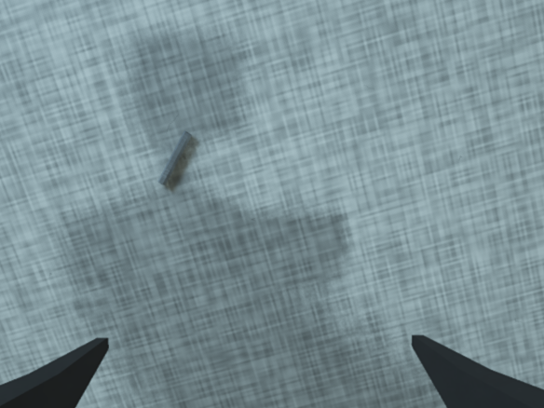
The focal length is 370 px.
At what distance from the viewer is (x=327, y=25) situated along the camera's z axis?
259mm

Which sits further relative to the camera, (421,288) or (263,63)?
(421,288)

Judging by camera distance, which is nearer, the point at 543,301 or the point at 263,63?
the point at 263,63

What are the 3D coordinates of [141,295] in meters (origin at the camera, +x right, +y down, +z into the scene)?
(-0.101, 0.071, 0.285)

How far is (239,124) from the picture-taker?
0.879 feet

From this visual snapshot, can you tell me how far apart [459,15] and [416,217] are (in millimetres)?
143

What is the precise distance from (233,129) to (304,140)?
5.2cm

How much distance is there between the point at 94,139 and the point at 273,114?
131 mm

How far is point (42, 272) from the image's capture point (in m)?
0.281

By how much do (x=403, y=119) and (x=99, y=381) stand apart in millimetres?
310

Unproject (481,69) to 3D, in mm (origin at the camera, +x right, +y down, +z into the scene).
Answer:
(147, -95, 265)

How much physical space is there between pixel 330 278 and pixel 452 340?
0.110 meters

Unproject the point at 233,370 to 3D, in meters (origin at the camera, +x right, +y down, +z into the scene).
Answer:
(-0.031, 0.133, 0.295)

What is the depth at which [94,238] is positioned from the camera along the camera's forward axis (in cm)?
27.8

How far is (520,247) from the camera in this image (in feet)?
0.933

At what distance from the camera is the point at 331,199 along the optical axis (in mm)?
277

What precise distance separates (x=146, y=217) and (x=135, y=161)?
1.65 inches

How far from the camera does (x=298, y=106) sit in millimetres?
267

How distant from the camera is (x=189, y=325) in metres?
0.289

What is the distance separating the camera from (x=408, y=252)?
284 mm
